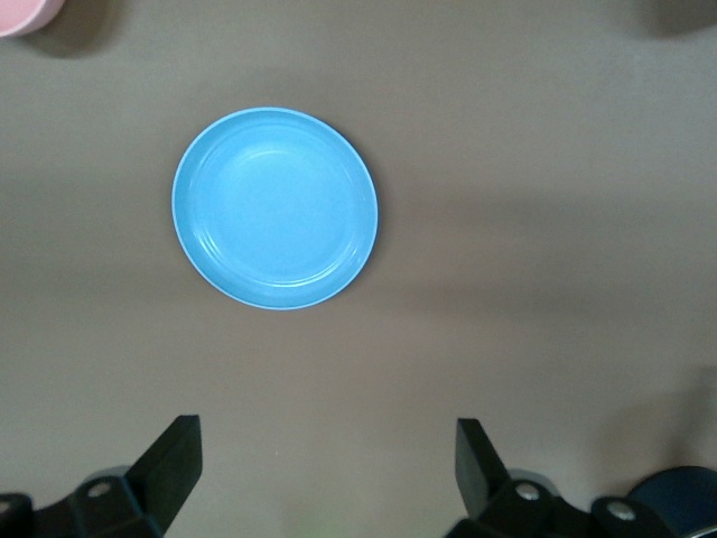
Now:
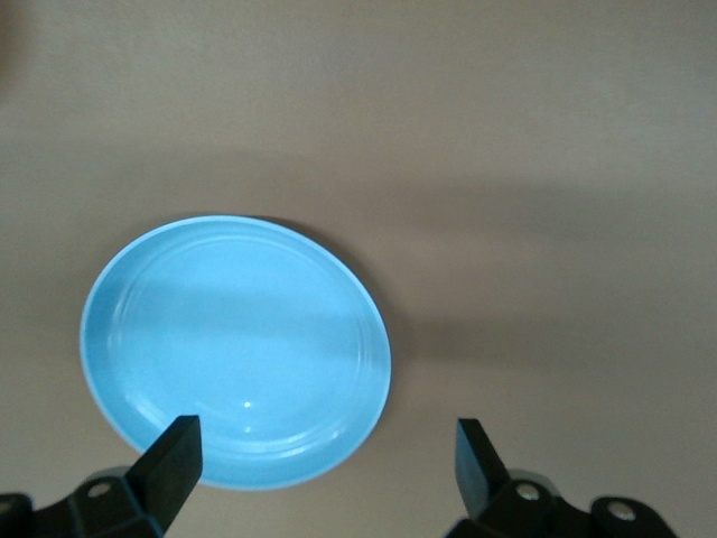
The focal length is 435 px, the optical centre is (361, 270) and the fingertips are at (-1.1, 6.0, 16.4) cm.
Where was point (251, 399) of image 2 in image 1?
[281, 249]
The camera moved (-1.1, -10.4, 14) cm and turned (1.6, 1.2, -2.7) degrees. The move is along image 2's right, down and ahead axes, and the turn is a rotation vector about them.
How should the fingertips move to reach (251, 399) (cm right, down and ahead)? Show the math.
Same point in image 1: (281, 249)
Lens distortion: small
Without the rotation = (281, 249) rotated by (-1.6, -1.2, 2.7) degrees = (272, 257)
Parallax in y = 257 − 399 = -142 px
Pixels from centre = 257 − 270 = -13 px
Depth = (focal length × move down − pixels from centre × move ahead) ÷ parallax = (435 × (-10.4) − (-13) × 14) ÷ (-142) = (-4524 − (-182)) ÷ (-142) = -4342 ÷ (-142) = 30.6 cm
Right of the camera = (x − centre x) × depth ÷ focal length = (251 − 361) × 30.6 ÷ 435 = -7.7 cm
Down from the camera = (y − centre y) × depth ÷ focal length = (399 − 270) × 30.6 ÷ 435 = 9.1 cm
Offset = (right, down, depth) − fingertips = (-7.7, 9.1, 30.6) − (-1.1, 6.0, 16.4) = (-6.6, 3.1, 14.2) cm
Between the fingers? no
